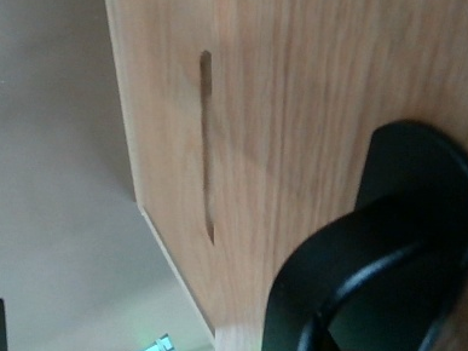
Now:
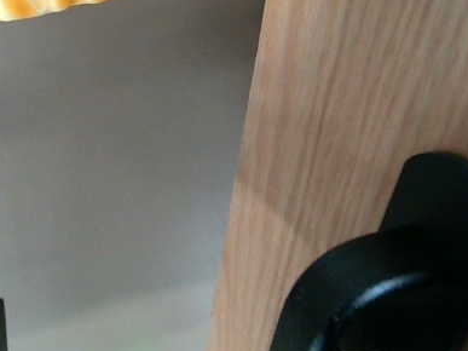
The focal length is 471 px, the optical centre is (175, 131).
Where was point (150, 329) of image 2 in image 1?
out of view
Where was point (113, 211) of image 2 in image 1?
out of view
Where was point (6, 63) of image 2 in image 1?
out of view
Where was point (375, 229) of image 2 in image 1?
moved
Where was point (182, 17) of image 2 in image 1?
out of view
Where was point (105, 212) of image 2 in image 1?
out of view
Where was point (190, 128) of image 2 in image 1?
out of view
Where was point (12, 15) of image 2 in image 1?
out of view
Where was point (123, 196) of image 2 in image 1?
out of view
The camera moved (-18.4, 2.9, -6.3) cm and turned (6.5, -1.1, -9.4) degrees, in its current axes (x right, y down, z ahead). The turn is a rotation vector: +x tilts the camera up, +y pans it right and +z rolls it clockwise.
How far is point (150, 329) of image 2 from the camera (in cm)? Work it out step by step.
In image 1: out of view, so can't triangulate
Estimated depth: about 51.1 cm
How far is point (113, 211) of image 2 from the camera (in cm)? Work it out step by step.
In image 1: out of view, so can't triangulate
Estimated depth: about 41.2 cm
